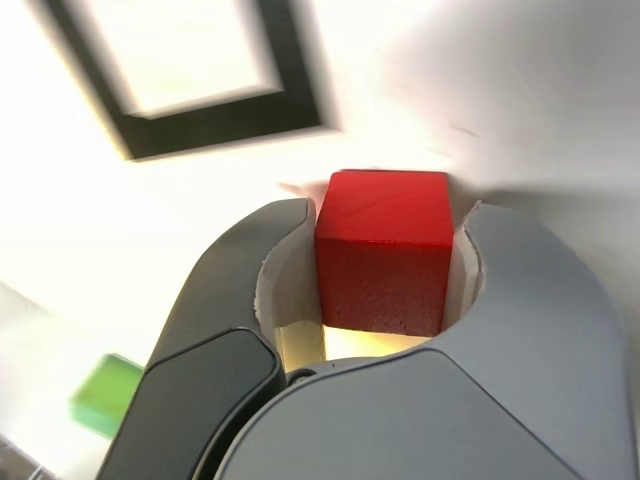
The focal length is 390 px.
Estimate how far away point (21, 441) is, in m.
0.52
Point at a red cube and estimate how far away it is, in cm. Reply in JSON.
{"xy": [383, 260], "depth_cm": 11.1}
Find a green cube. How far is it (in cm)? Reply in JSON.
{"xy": [104, 395], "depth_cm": 27.2}
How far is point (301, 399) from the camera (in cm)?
5.8
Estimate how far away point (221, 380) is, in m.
0.07
